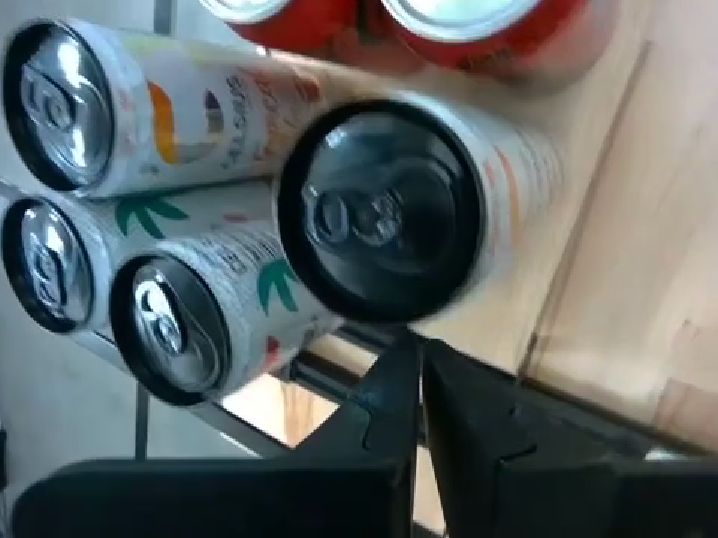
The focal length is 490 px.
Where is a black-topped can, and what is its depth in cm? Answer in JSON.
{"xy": [419, 180], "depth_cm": 12.4}
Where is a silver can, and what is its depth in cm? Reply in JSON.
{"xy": [147, 112], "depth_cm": 15.1}
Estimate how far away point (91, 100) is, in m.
0.147
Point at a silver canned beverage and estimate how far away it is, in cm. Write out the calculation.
Location: (216, 316)
Edges: (178, 240), (252, 378)
Apparent span = sqrt((252 - 178)^2 + (378 - 240)^2) = 157 px
Actual span: about 4.9 cm
Distance from the camera = focal length * actual span / apparent span = 490 * 4.9 / 157 = 15.3 cm
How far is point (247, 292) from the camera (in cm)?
14.9
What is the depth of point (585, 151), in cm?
22.7
